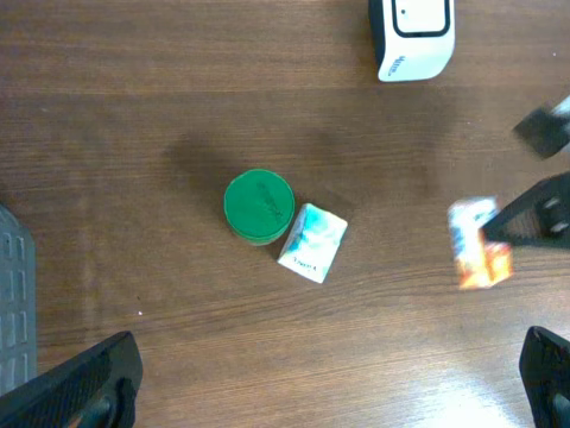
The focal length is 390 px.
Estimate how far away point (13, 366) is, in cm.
31.4
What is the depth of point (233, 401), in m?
0.407
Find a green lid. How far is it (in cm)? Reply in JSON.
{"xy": [259, 201], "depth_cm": 36.3}
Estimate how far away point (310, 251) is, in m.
0.416
